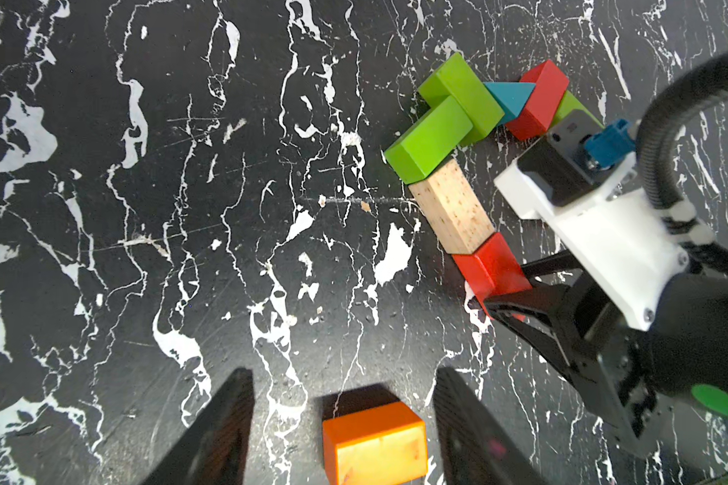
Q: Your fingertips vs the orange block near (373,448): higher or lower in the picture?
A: The fingertips are higher in the picture.
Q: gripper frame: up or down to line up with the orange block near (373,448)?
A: In the end effector's frame, the vertical direction toward the orange block near (373,448) is down.
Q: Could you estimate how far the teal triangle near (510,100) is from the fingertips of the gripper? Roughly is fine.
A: The teal triangle near (510,100) sits 246 millimetres from the gripper's fingertips.
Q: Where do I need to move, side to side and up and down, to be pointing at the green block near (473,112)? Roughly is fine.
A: You point straight at the green block near (473,112) after moving 96 millimetres right and 29 millimetres up.
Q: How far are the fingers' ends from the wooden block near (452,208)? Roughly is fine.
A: Measured at the fingertips, my distance to the wooden block near (452,208) is 165 millimetres.
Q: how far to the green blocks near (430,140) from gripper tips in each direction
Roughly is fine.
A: The arm brings its fingertips to the green blocks near (430,140) by translating the gripper 60 millimetres right, 16 millimetres up and 165 millimetres forward.
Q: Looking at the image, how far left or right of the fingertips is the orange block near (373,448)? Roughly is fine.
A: The left/right displacement of the orange block near (373,448) relative to the tool tip is 16 millimetres right.
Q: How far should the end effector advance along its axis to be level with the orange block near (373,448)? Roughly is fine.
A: Ignoring sideways offset, the orange block near (373,448) is ahead of the fingertips along the tool axis by 49 millimetres.
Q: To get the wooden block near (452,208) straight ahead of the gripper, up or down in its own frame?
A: In the gripper's own frame, pointing straight at the wooden block near (452,208) requires the gripper to move down.
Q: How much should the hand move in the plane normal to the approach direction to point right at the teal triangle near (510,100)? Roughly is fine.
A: To center the teal triangle near (510,100) on the tool axis, the gripper moves 130 millimetres right and 34 millimetres up.
